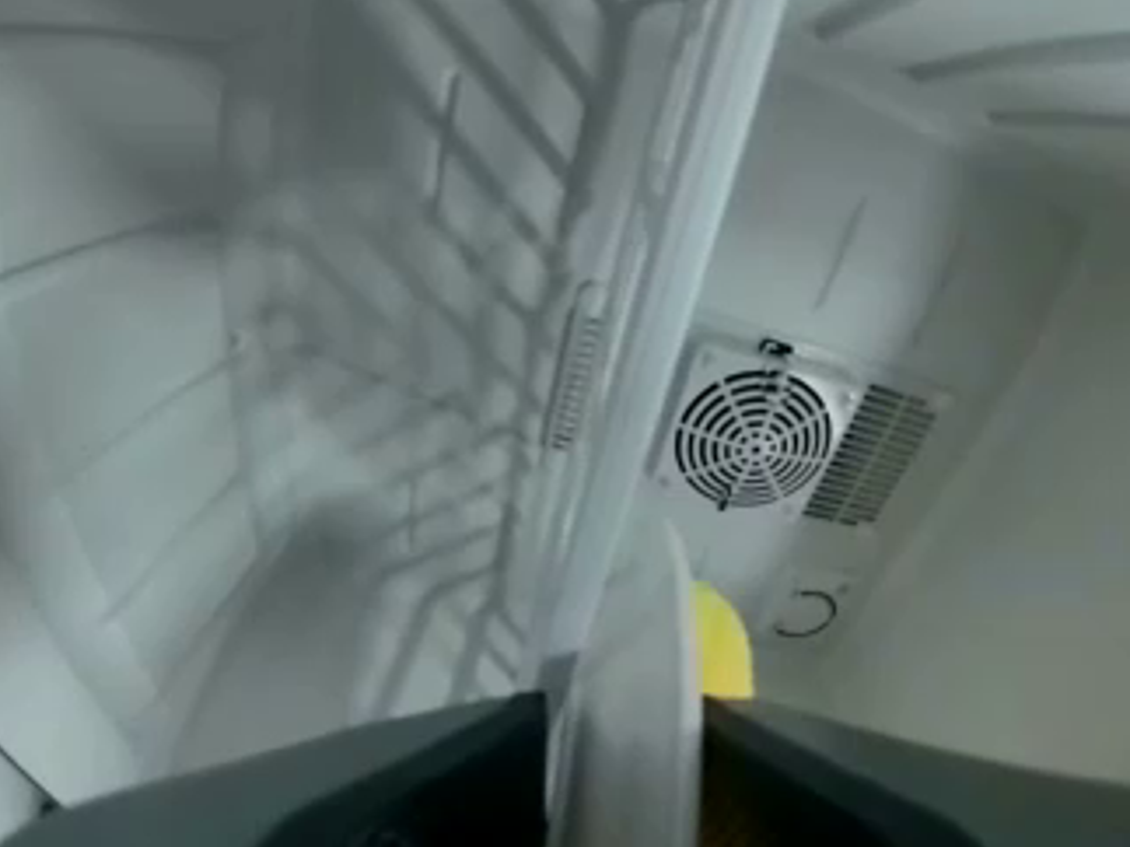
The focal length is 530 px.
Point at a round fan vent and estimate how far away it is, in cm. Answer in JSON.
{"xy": [753, 439], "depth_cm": 25.9}
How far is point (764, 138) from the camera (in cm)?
19.8
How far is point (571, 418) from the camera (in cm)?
26.4
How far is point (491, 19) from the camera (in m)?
0.172
